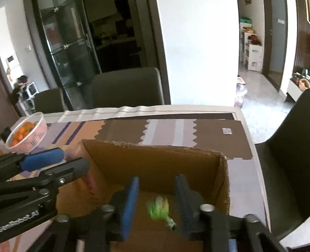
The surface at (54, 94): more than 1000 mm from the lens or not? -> no
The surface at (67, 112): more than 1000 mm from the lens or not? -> no
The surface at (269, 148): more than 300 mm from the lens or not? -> yes
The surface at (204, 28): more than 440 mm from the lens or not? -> yes
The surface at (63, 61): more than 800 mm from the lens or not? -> yes
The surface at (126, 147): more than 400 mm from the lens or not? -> no
